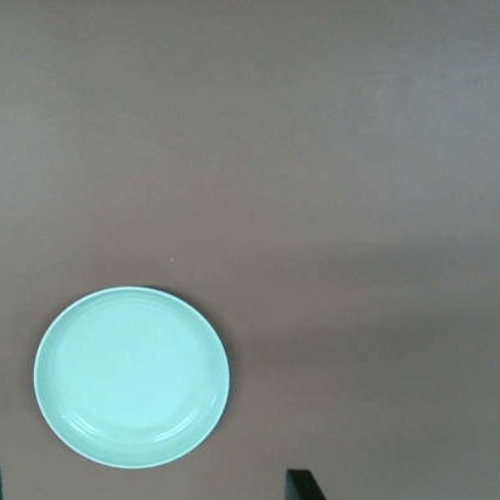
Guess how far the blue plate at pixel (131,363) is from the lens. Answer in inches. Round it. Just the number.
=> 20
Tell me the width of the blue plate at pixel (131,363) in the real world. Answer in inches. Round it. Just the number.
=> 8
